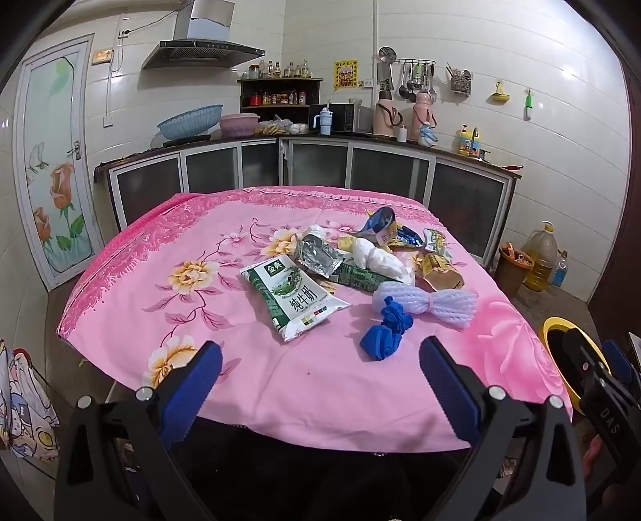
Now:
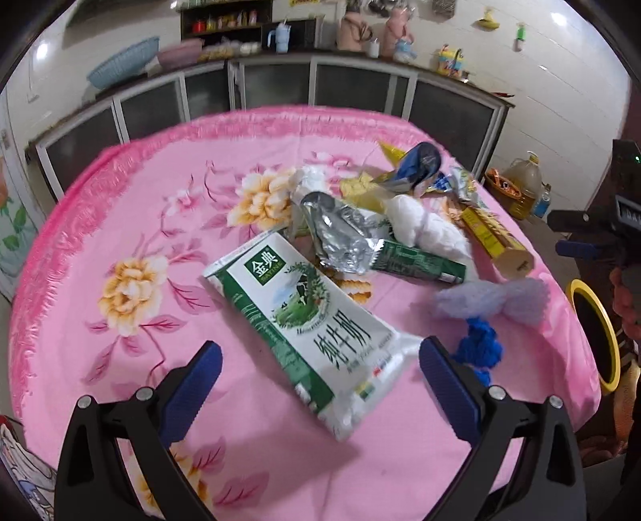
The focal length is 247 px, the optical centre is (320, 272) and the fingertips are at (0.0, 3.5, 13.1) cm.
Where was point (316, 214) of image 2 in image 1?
[307, 246]
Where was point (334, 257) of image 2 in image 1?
[309, 263]
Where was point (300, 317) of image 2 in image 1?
[286, 291]
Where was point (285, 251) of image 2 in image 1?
[286, 262]
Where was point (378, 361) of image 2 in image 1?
[318, 307]
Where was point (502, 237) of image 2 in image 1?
[437, 264]
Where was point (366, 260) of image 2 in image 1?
[330, 270]
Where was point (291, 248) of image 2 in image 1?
[290, 261]
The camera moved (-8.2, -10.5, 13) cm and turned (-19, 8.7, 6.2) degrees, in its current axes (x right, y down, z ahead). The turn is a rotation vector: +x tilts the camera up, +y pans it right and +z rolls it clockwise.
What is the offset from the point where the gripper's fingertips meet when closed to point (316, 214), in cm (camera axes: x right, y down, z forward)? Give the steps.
Same point in image 1: (307, 246)
Lens distortion: small
Corrected for the turn = (307, 246) rotated by (19, -8.7, -6.2) degrees = (257, 159)
Shift in x = 257 − 316 = -59 px
Pixels from centre = 257 − 320 = -63 px
Depth = (focal length × move right − pixels from centre × move ahead) ÷ shift = (247 × (-8.2) − (-63) × 13) ÷ (-59) = (-2025.4 − (-819)) ÷ (-59) = -1206.4 ÷ (-59) = 20.4 cm
Right of the camera = (x − centre x) × depth ÷ focal length = (316 − 320) × 20.4 ÷ 247 = -0.3 cm
Down from the camera = (y − centre y) × depth ÷ focal length = (214 − 272) × 20.4 ÷ 247 = -4.8 cm
Offset = (right, down, depth) − fingertips = (-0.3, -4.8, 20.4) − (0.0, 3.5, 13.1) = (-0.3, -8.3, 7.3) cm
Would the fingertips close on that exact spot? no
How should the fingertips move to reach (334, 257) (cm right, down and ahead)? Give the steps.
Same point in image 1: (309, 263)
Lens distortion: small
Corrected for the turn = (309, 263) rotated by (19, -8.7, -6.2) degrees = (263, 179)
Shift in y = 179 − 257 = -78 px
Pixels from centre = 179 − 272 = -93 px
Depth = (focal length × move down − pixels from centre × move ahead) ÷ shift = (247 × (-10.5) − (-93) × 13) ÷ (-78) = (-2593.5 − (-1209)) ÷ (-78) = -1384.5 ÷ (-78) = 17.8 cm
Right of the camera = (x − centre x) × depth ÷ focal length = (334 − 320) × 17.8 ÷ 247 = 1.0 cm
Down from the camera = (y − centre y) × depth ÷ focal length = (257 − 272) × 17.8 ÷ 247 = -1.1 cm
Offset = (right, down, depth) − fingertips = (1.0, -1.1, 17.8) − (0.0, 3.5, 13.1) = (1.0, -4.6, 4.7) cm
Would the fingertips close on that exact spot? no
